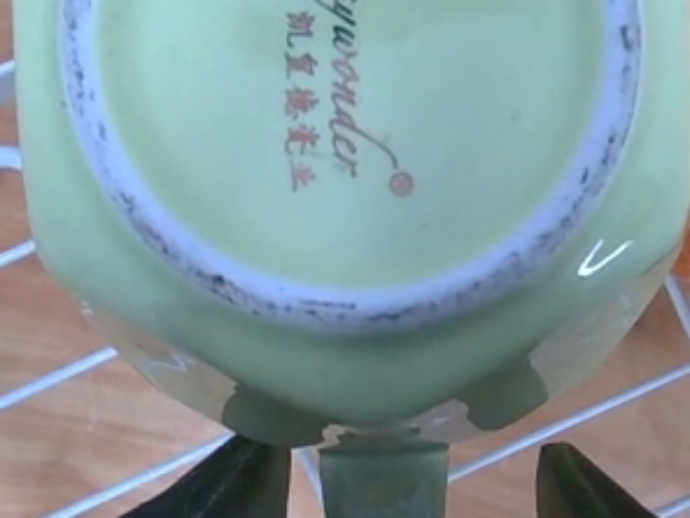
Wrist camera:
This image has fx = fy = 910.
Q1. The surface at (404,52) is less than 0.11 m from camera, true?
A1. yes

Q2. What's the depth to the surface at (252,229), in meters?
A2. Depth: 0.072 m.

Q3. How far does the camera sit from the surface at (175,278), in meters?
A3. The surface at (175,278) sits about 0.075 m away.

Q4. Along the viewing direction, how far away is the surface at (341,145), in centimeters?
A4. Its depth is about 7.2 cm.

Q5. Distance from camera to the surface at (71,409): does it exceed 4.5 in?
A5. yes

